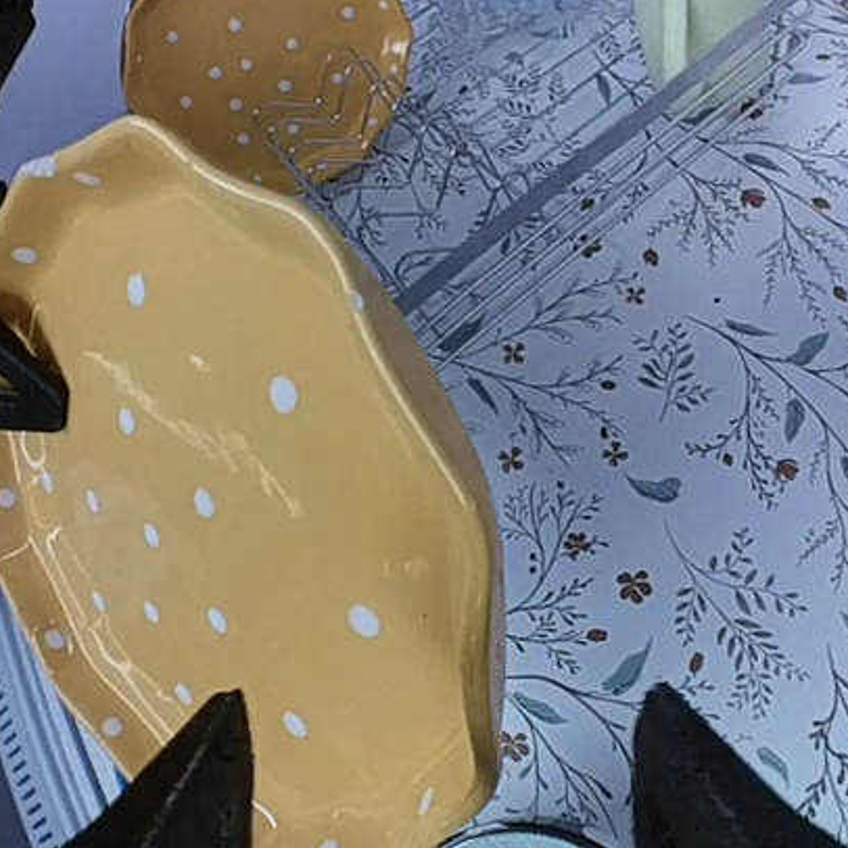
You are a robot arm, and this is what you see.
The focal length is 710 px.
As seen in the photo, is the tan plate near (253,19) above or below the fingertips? above
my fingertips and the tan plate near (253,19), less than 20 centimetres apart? no
